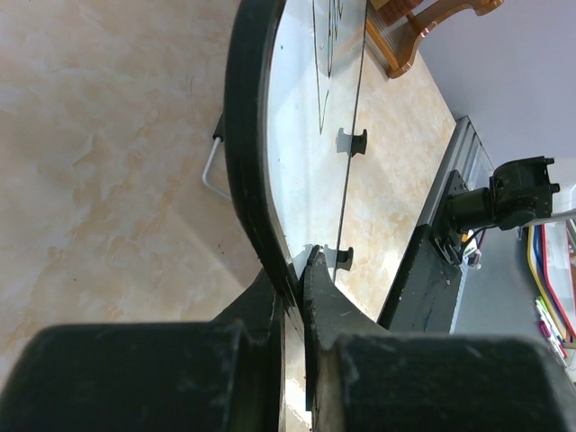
the spot at pixel (185,258) range from camera: 26.0 centimeters.
the spot at pixel (506,128) to the spot at pixel (57,31) depth separation: 53.1 centimeters.
the spot at pixel (506,128) to the spot at pixel (431,136) straight line: 25.9 centimeters.
distance the spot at pixel (0,117) to the spot at pixel (57,31): 7.5 centimeters.
the spot at pixel (48,24)/the spot at pixel (431,136) closer to camera: The spot at pixel (48,24).
